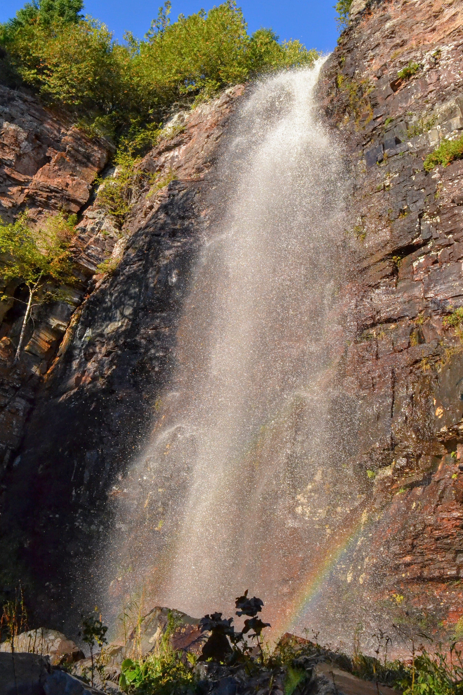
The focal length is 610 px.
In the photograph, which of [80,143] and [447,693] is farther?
[80,143]

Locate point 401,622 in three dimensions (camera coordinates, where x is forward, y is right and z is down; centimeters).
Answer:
(698, 192, 310)

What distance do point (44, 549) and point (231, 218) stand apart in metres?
8.07

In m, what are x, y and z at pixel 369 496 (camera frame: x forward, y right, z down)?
(8.29, 1.86, 2.00)

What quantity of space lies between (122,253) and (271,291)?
16.5ft

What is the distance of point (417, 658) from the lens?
12.7 feet

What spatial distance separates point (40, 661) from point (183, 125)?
54.5 feet

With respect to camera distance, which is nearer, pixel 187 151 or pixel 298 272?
pixel 298 272

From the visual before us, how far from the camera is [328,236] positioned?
12.2 metres

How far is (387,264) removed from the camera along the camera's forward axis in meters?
10.5

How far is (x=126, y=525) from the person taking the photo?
10468 mm

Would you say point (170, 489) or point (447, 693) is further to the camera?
point (170, 489)

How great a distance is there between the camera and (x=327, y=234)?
1226cm

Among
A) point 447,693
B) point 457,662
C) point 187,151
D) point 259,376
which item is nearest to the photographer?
point 447,693

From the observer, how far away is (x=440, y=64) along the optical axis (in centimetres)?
1197

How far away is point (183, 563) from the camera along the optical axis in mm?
9332

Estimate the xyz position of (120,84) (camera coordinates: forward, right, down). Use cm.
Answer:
(1948, -361, -858)

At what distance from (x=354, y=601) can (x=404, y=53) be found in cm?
1141

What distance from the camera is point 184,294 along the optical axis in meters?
13.2

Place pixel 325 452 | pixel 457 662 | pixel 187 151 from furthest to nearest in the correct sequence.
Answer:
pixel 187 151 → pixel 325 452 → pixel 457 662

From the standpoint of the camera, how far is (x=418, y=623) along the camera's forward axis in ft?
22.7

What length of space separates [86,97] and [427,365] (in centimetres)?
1526

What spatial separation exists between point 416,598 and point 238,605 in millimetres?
3389
